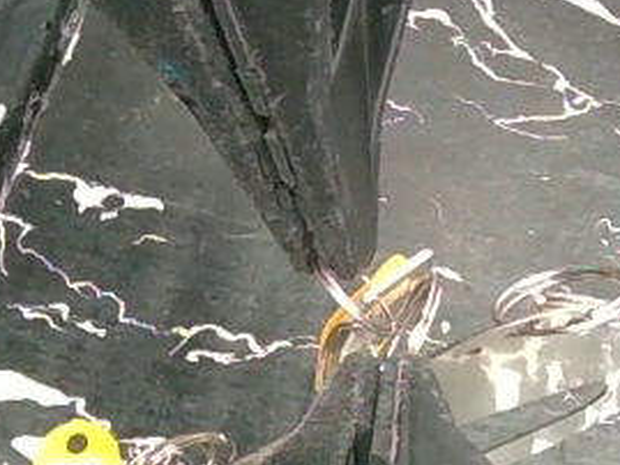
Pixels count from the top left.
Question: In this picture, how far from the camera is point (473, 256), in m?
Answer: around 0.320 m

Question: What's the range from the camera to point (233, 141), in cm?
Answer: around 14.8 cm

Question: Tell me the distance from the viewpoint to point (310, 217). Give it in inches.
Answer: around 6.2 in

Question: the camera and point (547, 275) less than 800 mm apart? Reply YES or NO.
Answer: YES

